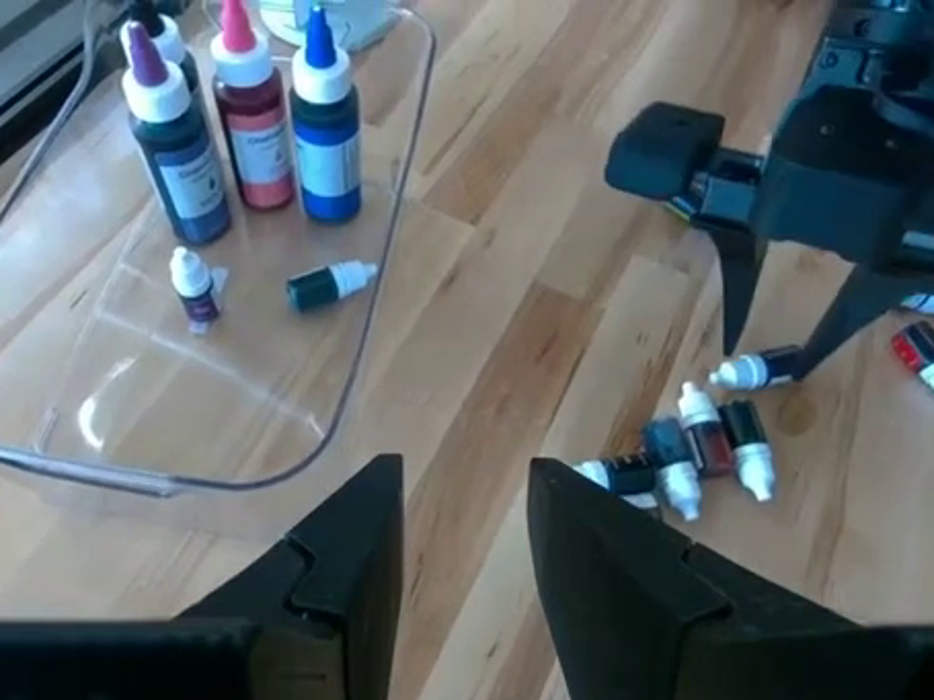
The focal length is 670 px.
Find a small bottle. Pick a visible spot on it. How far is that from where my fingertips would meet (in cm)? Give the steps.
Where the fingertips would meet: pixel (477, 491), depth ~ 11.0 cm
Small bottle: pixel (249, 81), depth ~ 32.3 cm
Ahead = object depth - fingertip depth = 32.3 - 11.0 = 21.3 cm
Right of the fingertips ~ -9.1 cm
Down from the fingertips ~ -16.3 cm
Distance = sqrt(ahead**2 + right**2 + down**2) = sqrt(21.3**2 + (-9.1)**2 + (-16.3)**2) = 28.3 cm
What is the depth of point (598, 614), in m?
0.077
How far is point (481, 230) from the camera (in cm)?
39.7
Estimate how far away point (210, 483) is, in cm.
31.5
